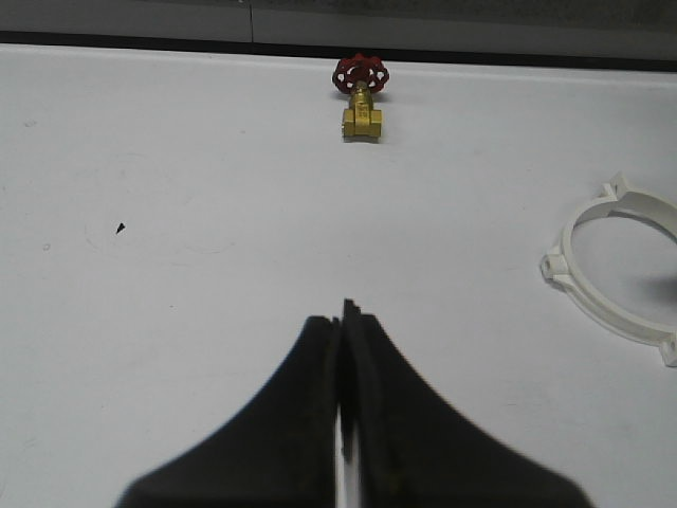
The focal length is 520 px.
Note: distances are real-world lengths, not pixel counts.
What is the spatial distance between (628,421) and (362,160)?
27.6cm

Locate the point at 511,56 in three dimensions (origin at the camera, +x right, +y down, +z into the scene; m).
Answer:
(0.185, -0.187, 0.560)

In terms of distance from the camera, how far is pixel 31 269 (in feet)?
1.209

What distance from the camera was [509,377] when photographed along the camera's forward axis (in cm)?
34.3

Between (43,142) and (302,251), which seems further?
(43,142)

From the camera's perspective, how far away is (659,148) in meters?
0.493

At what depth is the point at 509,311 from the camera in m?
0.373

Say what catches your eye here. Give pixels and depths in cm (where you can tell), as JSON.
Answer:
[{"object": "valve", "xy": [362, 97], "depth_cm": 47.0}, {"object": "ring", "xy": [614, 275]}]

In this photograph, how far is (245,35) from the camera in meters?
0.536

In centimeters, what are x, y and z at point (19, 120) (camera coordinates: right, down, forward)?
(-28.1, -9.7, 46.0)

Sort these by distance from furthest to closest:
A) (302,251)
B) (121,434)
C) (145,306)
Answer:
1. (302,251)
2. (145,306)
3. (121,434)

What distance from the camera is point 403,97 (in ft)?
1.692

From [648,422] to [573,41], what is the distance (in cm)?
38.8

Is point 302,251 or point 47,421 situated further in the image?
point 302,251

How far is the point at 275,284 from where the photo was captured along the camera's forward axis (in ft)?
1.231

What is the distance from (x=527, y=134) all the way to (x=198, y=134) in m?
0.305

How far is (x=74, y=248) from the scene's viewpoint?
382mm

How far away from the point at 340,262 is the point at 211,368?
119mm
